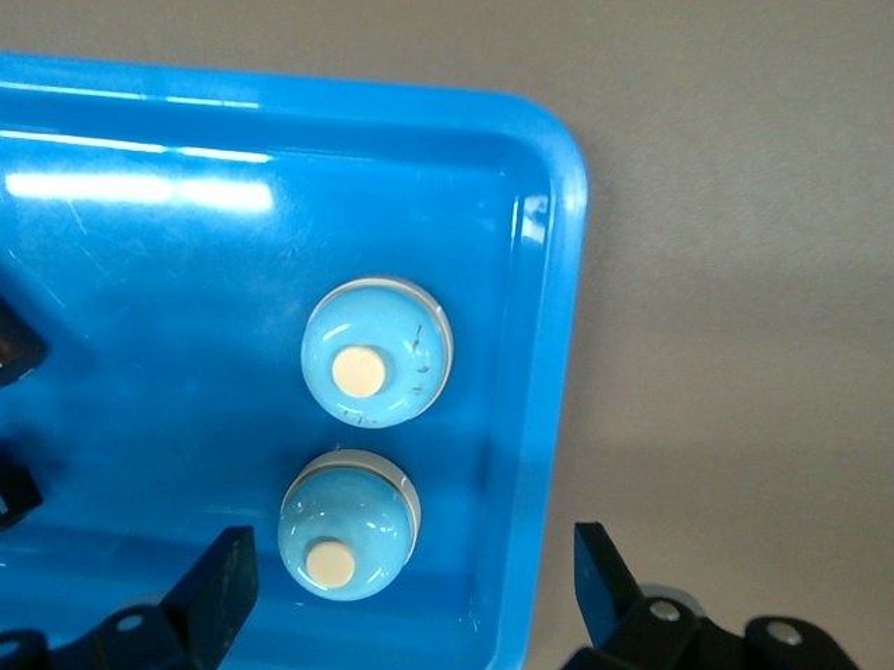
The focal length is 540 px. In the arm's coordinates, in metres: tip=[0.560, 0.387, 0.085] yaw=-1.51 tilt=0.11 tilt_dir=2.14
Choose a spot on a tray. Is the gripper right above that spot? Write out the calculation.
Tray: pixel (185, 208)
Where the gripper would land: (442, 435)
Offset right in the picture ≈ -0.113 m
Offset up in the picture ≈ 0.104 m
Picture right, in the arm's axes = (cos(yaw), sin(yaw)) = (cos(-1.51), sin(-1.51)) = (0.061, -0.998)
Picture up, in the arm's axes = (-sin(yaw), cos(yaw)) = (0.998, 0.061)
Move = offset right × picture right + offset up × picture up = -0.113 × (0.061, -0.998) + 0.104 × (0.998, 0.061) = (0.097, 0.119) m
Target = tip + move = (0.560, 0.387) + (0.097, 0.119) = (0.657, 0.506) m
Distance to move = √(0.097² + 0.119²) = 0.154 m
Lined up (within 0.02 m)? 0.154 ≥ 0.02, so no
